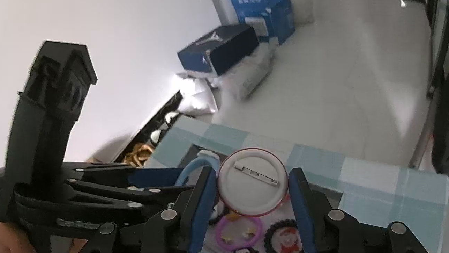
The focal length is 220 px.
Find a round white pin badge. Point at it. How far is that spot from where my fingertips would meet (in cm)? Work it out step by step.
Where the fingertips would meet: at (255, 176), depth ≈ 12.9 cm
Round white pin badge: at (251, 182), depth ≈ 12.1 cm
Ahead = object depth - fingertip depth = 12.1 - 12.9 = -0.8 cm
Right of the fingertips ≈ -0.2 cm
Down from the fingertips ≈ 0.1 cm
Straight-line distance = √(ahead² + right² + down²) = √((-0.8)² + (-0.2)² + 0.1²) = 0.8 cm
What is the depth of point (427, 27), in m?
1.107
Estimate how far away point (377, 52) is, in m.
1.052
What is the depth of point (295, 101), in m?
0.953
